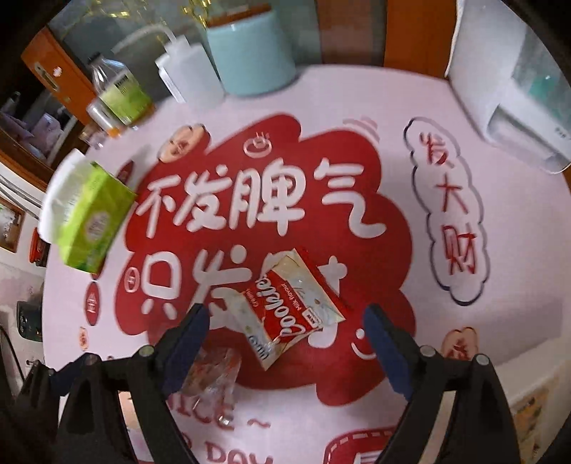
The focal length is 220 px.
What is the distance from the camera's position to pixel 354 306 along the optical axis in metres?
0.161

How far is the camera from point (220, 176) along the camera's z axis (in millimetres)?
221

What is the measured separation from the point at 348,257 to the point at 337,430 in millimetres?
151

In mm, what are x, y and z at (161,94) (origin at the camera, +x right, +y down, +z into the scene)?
(-259, -314, 314)

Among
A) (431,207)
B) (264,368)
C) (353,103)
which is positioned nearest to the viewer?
(264,368)

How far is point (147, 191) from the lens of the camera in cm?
24.0

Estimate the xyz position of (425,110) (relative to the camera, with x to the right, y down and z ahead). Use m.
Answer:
(0.187, -0.181, 0.206)

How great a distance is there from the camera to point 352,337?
0.154 meters

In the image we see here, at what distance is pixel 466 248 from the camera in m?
0.153

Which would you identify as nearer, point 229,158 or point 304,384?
point 304,384

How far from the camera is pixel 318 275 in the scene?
16.9 centimetres

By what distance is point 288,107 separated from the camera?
23.8cm

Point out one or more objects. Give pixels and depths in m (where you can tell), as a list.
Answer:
- biscuit packet (289, 307): 0.153 m
- clear packet (214, 371)

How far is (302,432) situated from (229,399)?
71mm

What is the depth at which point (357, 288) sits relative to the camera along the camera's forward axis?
16.5 cm

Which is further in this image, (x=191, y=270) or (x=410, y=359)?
(x=191, y=270)

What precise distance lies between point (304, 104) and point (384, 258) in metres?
0.212

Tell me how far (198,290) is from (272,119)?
211mm
